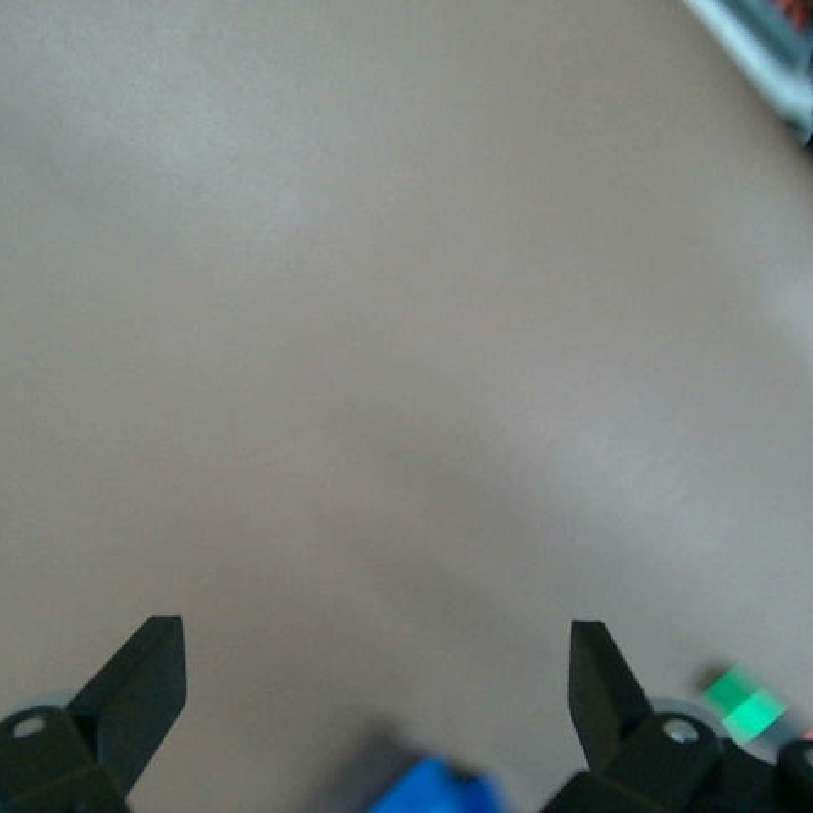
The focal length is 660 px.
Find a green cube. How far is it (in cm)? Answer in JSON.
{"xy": [746, 705], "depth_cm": 55.4}
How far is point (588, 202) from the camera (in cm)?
47.3
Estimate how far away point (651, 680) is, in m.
0.551
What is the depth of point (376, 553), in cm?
50.8
